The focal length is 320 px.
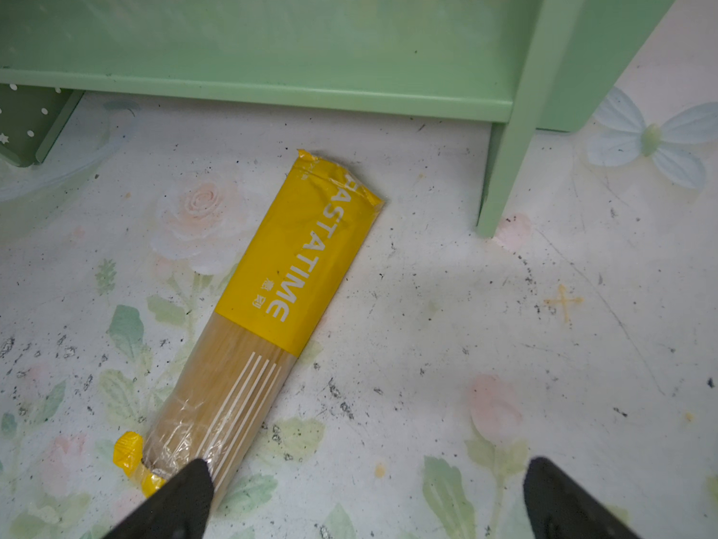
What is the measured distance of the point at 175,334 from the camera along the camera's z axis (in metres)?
0.278

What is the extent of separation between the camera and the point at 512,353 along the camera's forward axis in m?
0.225

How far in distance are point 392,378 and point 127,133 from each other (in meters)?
0.386

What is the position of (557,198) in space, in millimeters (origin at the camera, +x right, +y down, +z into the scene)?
(162, -53, 261)

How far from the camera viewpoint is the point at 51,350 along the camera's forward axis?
0.295 m

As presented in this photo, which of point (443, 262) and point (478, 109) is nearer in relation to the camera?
point (478, 109)

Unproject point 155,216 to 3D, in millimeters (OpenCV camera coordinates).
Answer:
(-201, -48, 329)

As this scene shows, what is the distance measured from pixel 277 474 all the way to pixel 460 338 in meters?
0.161

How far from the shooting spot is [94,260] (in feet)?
1.058

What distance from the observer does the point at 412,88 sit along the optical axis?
16.0 cm

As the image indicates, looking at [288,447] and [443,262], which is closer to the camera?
[288,447]

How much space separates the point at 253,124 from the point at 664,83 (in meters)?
0.381

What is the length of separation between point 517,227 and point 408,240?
88 mm

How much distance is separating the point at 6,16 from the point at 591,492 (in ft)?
1.634

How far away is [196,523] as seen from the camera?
0.081 meters

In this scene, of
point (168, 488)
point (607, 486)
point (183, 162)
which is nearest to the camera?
point (168, 488)

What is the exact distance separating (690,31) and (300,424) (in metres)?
0.464

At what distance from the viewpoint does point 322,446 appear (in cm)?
22.5

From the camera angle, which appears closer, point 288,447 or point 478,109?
point 478,109

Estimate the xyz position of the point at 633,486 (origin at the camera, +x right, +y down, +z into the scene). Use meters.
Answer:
(0.170, 0.125, 0.186)

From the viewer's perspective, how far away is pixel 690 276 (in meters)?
0.224

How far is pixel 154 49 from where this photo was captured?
205 millimetres

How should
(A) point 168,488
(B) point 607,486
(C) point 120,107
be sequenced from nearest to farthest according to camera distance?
(A) point 168,488, (B) point 607,486, (C) point 120,107
